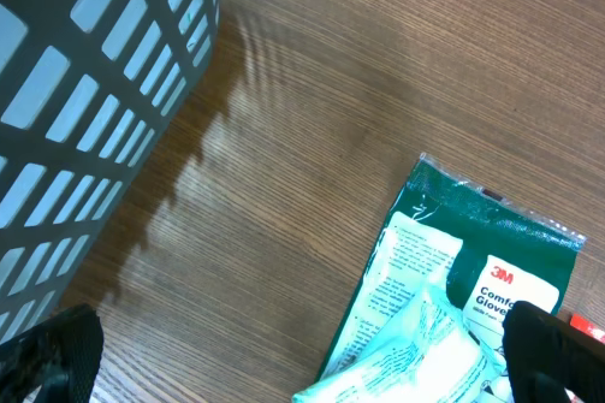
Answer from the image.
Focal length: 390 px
Q: Lateral shift needed to align the end effector with the grey lattice basket located at x=65, y=52?
A: 7.4 cm to the left
Q: Find the depth of the grey lattice basket located at x=65, y=52.
A: About 12.0 cm
Q: Based on the hand-eye camera, up or down to aim at the grey lattice basket located at x=65, y=52?
A: Up
